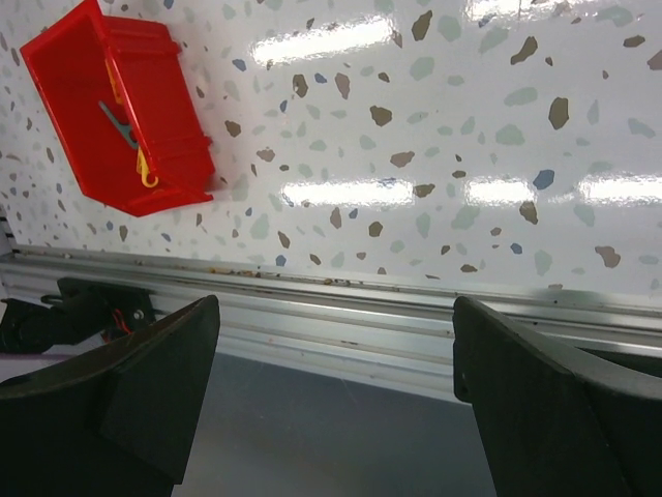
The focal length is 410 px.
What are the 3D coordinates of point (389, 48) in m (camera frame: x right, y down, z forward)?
(0.038, -0.157, 0.307)

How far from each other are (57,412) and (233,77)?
0.369 m

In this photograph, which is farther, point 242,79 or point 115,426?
point 242,79

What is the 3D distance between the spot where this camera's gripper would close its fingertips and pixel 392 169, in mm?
217

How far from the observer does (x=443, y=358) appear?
1.262 feet

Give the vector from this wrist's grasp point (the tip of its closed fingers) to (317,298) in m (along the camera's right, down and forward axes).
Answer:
(-0.022, 0.028, 0.279)

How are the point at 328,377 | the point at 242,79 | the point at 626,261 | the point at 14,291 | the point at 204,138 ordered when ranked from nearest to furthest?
the point at 626,261 < the point at 242,79 < the point at 204,138 < the point at 328,377 < the point at 14,291

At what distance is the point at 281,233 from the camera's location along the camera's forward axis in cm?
41.7

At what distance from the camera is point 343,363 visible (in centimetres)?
44.1

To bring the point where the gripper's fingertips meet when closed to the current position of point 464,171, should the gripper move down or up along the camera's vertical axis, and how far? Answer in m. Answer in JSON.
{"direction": "up", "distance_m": 0.083}

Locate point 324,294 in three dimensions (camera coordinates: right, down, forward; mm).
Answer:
(-15, 41, 423)

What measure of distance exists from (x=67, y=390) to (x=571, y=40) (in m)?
0.316

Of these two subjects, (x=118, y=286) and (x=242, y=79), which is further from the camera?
(x=118, y=286)

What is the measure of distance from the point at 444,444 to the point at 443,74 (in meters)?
0.354

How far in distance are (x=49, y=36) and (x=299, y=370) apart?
40.4cm

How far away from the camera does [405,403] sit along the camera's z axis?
0.424 metres

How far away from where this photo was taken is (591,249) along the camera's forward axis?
297mm

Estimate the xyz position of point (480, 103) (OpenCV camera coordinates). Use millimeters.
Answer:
(103, -110, 294)

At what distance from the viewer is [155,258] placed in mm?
522

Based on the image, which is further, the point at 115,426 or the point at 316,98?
the point at 316,98

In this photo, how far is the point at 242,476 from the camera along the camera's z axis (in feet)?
1.997

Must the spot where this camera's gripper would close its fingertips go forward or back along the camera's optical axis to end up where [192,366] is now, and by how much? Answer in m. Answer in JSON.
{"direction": "back", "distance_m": 0.029}

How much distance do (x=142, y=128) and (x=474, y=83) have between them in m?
0.270

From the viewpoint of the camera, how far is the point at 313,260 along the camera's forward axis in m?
0.412

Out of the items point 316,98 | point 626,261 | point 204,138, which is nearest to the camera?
point 626,261

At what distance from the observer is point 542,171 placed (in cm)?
29.2

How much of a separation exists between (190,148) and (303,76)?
0.130 metres
